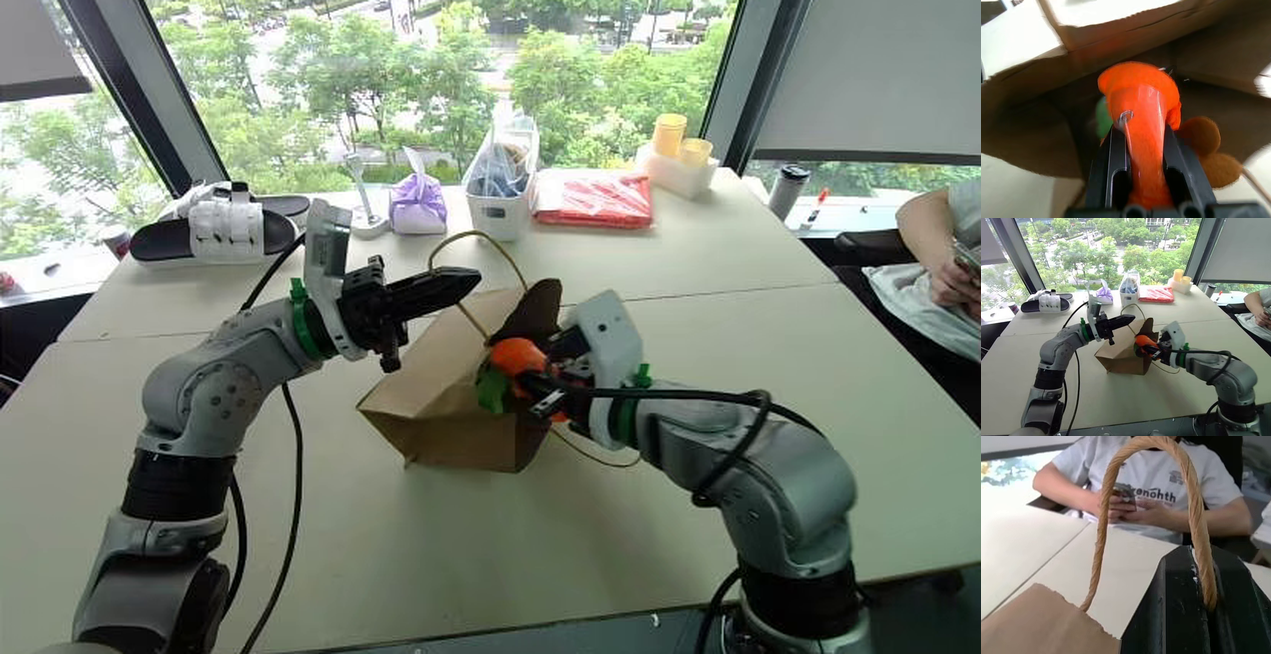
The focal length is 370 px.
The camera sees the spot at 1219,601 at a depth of 6.8 centimeters.
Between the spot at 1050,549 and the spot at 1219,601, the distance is 55.5 centimeters.
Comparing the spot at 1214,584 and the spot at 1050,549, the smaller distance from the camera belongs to the spot at 1214,584.
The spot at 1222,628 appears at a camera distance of 6.2 centimeters.
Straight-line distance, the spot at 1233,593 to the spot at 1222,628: 0.9 centimeters.
